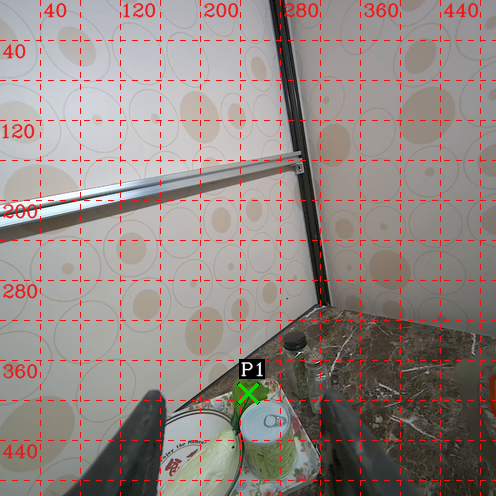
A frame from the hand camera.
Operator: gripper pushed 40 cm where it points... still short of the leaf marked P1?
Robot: no
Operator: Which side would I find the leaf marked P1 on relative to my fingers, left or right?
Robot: right
